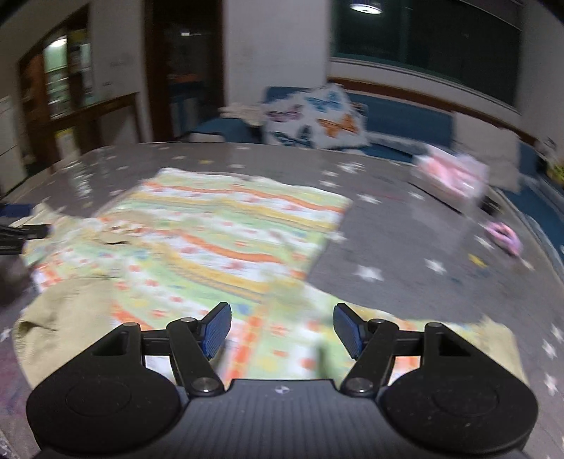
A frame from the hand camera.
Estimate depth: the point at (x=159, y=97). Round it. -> Approx. 7 feet
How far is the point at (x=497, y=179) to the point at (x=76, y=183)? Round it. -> Approx. 7 feet
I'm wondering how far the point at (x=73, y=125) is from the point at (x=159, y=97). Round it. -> Approx. 3 feet
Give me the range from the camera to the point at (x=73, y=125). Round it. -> Approx. 5 feet
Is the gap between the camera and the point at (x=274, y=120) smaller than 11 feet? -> Yes
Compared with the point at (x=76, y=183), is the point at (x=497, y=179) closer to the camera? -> No
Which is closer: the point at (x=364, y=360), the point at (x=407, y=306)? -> The point at (x=364, y=360)
